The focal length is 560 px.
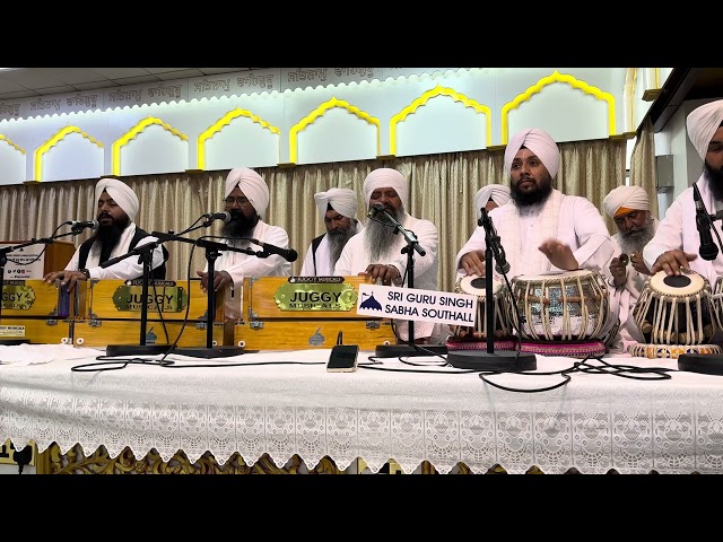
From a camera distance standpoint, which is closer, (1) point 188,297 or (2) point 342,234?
(1) point 188,297

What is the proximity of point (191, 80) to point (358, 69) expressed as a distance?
2.16 meters

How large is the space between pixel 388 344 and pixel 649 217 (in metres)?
3.14

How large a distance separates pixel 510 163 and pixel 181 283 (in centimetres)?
171

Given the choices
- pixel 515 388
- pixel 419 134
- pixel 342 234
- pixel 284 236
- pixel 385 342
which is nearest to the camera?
pixel 515 388

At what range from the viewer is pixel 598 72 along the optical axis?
226 inches

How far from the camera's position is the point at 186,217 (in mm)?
6980

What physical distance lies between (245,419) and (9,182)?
7.78 meters

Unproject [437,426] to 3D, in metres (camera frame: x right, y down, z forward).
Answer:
(0.19, 0.38, 1.37)

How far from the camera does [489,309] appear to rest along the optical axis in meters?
1.58

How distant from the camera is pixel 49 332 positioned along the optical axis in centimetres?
259

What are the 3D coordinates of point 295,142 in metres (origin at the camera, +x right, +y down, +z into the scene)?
(-0.77, -1.50, 6.52)

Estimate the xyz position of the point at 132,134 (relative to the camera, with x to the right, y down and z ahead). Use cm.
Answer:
(-291, -173, 709)

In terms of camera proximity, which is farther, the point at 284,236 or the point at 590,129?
the point at 590,129

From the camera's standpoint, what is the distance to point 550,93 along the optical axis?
19.0 ft

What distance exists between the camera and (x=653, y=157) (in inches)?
208

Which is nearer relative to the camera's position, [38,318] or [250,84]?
[38,318]

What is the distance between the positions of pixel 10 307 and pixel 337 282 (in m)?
1.62

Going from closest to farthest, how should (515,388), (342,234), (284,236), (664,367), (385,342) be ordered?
(515,388) → (664,367) → (385,342) → (284,236) → (342,234)

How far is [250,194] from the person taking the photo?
402cm

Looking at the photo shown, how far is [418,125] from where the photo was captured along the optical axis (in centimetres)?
616

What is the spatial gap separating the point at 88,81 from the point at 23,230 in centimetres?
227

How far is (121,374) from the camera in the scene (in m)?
1.57
